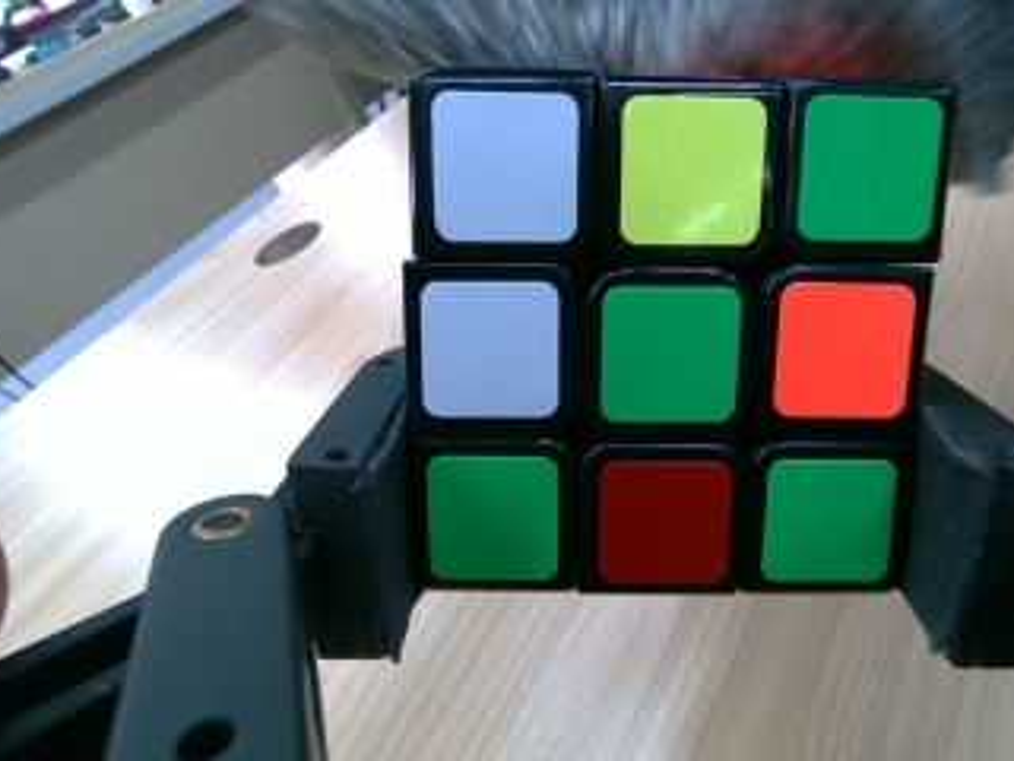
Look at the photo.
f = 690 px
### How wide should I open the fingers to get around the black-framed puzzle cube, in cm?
6.1

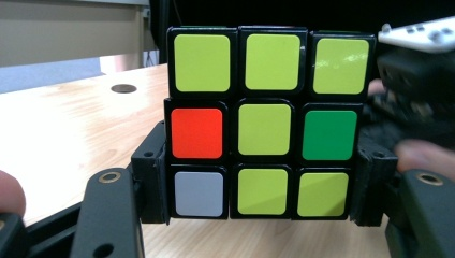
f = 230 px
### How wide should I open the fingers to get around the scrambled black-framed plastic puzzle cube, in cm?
6.2

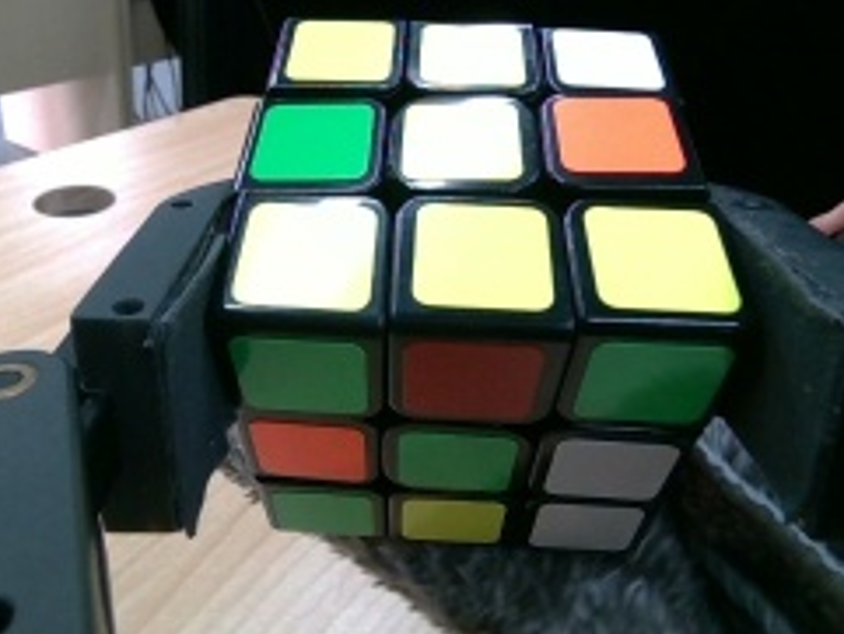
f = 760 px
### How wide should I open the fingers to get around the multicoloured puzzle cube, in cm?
5.7

